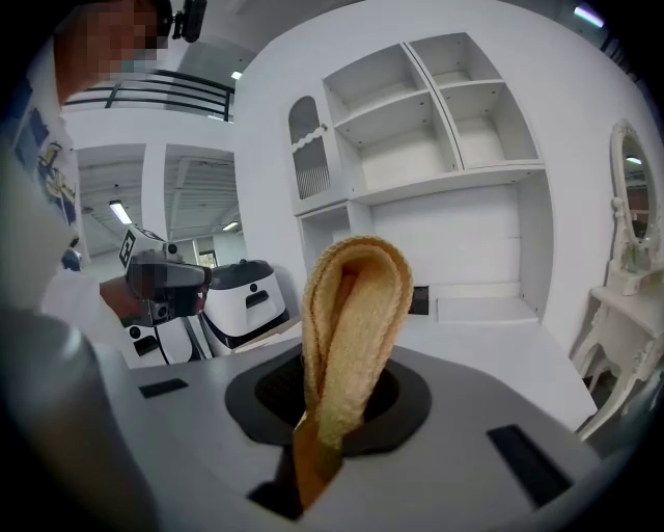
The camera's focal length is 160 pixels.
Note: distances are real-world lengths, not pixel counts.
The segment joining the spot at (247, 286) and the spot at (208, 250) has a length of 611.8 cm.
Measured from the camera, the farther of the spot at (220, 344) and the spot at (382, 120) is the spot at (220, 344).
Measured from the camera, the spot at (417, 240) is 68.3 cm away.
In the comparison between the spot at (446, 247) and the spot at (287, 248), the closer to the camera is the spot at (446, 247).
